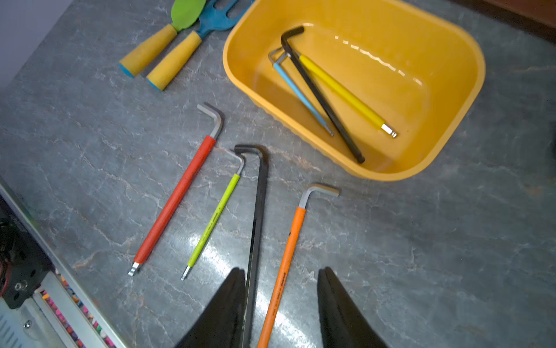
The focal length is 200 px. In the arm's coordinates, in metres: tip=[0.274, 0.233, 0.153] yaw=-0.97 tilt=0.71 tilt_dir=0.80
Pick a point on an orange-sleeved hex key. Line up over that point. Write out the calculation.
Orange-sleeved hex key: pixel (331, 191)
Going straight down, the gripper lands at: (298, 245)
Gap right in the image: about 0.040 m
Gap up in the image: about 0.059 m
Image right, in the arm's axes = (cos(yaw), sin(yaw)) = (cos(-0.97), sin(-0.97)) = (0.565, -0.825)
Image up, in the arm's axes = (-sin(yaw), cos(yaw)) = (0.825, 0.565)
Move = gap right * image right + gap up * image up = 0.040 * (0.565, -0.825) + 0.059 * (0.825, 0.565) = (0.071, 0.000) m
New position = tip + move = (0.274, 0.233) + (0.071, 0.000) = (0.345, 0.233) m
Distance to move = sqrt(0.071^2 + 0.000^2) = 0.071 m
Lined up to begin with (within 0.02 m)? 0.071 >= 0.02, so no
